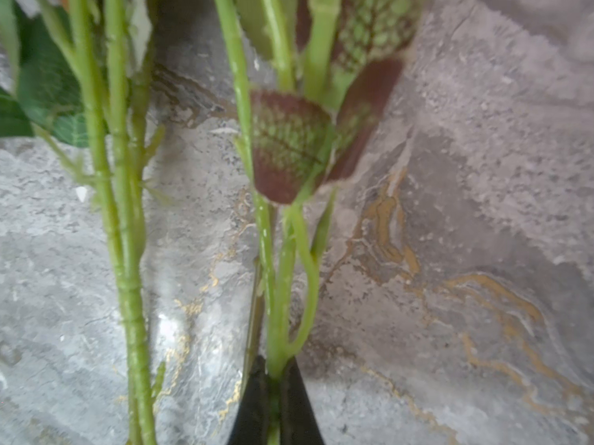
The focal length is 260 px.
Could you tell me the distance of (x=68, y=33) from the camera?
70mm

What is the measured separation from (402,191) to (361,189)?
14 mm

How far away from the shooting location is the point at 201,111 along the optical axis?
96 mm

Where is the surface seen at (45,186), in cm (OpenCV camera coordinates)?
(-10.8, -1.4, 10.4)

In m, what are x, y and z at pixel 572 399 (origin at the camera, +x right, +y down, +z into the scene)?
(0.096, 0.058, 0.101)

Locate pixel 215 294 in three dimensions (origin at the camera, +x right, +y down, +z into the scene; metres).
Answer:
(-0.033, 0.027, 0.105)

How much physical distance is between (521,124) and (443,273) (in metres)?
0.05

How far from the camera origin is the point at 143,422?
0.354 feet

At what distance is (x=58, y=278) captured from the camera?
10.9 centimetres

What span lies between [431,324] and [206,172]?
3.90 inches

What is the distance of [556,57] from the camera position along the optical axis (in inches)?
3.48

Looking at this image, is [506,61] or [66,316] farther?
[66,316]

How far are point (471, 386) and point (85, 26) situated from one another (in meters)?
0.17

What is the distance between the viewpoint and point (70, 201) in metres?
0.10

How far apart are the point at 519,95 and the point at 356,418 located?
0.398 feet

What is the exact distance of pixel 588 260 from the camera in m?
0.10

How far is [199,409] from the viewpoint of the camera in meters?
0.11

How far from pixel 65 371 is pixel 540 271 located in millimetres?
197

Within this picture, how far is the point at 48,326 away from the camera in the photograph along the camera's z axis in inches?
4.42
